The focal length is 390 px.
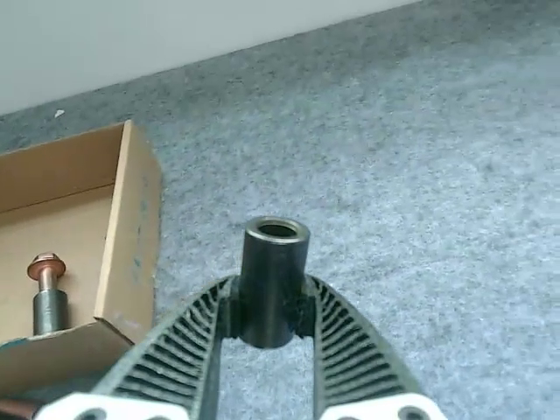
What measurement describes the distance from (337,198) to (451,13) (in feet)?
0.83

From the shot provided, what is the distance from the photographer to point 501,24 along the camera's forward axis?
1.159 ft

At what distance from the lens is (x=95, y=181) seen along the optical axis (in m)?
0.31

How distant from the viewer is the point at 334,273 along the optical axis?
8.72 inches

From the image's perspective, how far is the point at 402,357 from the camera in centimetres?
18.5

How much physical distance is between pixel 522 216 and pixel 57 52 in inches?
16.80

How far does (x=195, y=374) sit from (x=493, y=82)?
311 mm

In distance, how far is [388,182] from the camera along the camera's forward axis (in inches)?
10.18

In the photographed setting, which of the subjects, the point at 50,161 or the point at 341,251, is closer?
the point at 341,251

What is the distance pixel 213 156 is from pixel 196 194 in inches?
1.61

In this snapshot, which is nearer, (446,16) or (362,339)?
(362,339)

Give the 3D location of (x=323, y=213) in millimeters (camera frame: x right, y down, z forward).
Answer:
(21, 2, 251)

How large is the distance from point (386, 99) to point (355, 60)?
0.07m

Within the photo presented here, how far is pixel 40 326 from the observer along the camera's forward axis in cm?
21.4

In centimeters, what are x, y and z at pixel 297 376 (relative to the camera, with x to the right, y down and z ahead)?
(0.4, 7.9, 18.9)

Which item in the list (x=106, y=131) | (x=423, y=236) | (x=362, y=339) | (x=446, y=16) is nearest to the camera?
(x=362, y=339)

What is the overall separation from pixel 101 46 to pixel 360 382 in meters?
0.42

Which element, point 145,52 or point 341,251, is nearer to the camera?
point 341,251

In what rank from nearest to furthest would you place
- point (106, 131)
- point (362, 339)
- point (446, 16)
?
point (362, 339) → point (106, 131) → point (446, 16)

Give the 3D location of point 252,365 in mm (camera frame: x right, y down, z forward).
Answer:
(-19, 77, 197)

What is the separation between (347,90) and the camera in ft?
1.09

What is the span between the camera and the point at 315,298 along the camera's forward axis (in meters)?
0.11

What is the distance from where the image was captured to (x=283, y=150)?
300mm
